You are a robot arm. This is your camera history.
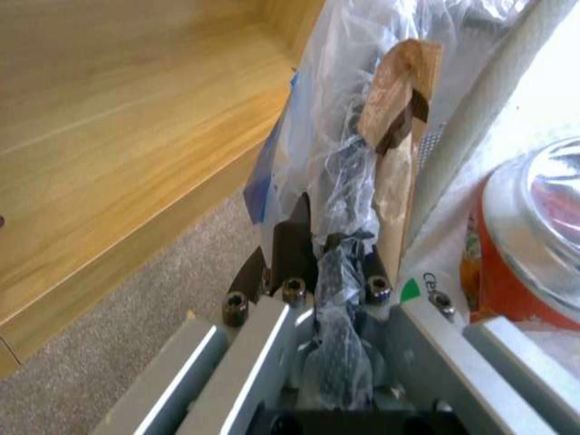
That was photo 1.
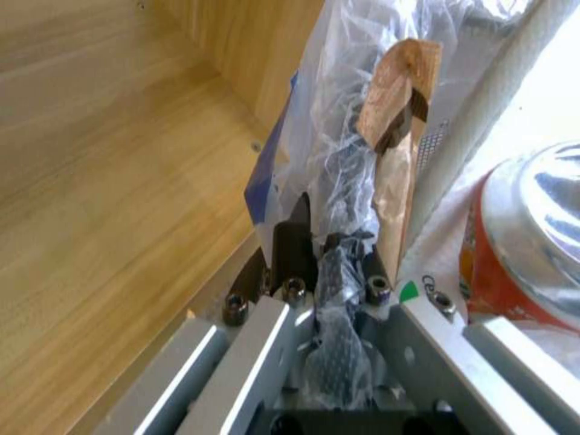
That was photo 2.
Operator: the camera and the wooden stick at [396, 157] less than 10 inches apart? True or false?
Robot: true
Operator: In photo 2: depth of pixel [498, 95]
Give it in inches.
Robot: around 5 inches
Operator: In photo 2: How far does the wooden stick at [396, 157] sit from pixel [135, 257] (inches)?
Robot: around 11 inches
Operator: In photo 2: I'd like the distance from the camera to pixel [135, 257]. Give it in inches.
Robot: around 12 inches
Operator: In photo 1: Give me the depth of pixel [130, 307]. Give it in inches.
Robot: around 14 inches
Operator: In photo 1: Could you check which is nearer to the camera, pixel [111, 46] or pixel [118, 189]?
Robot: pixel [118, 189]
